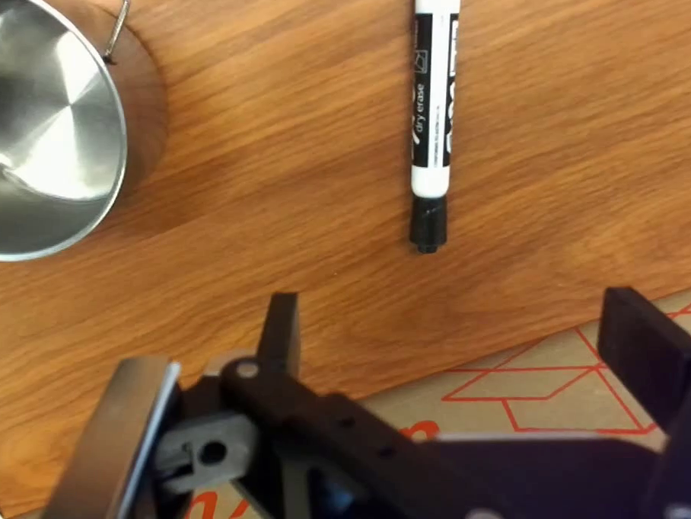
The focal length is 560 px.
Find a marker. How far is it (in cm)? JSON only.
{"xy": [431, 222], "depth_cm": 27.2}
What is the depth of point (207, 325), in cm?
30.0
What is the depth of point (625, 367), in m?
0.148
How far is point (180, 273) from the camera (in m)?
0.289
